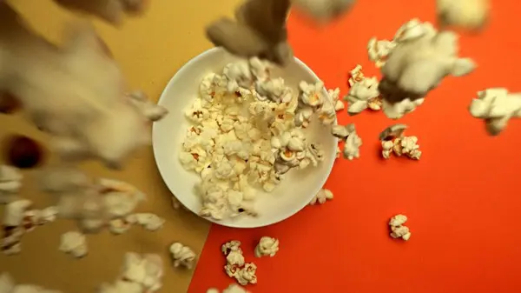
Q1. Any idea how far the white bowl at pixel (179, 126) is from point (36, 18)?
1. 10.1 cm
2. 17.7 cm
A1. 2

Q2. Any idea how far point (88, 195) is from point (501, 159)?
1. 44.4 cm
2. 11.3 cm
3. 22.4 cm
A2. 1

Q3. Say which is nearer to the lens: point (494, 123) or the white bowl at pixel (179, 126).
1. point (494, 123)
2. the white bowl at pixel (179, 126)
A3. 1

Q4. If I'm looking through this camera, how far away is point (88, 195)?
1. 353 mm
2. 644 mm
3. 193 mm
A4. 2

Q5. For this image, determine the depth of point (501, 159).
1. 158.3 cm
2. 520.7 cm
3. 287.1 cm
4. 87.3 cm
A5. 4

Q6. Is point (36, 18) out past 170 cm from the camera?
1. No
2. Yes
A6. 1

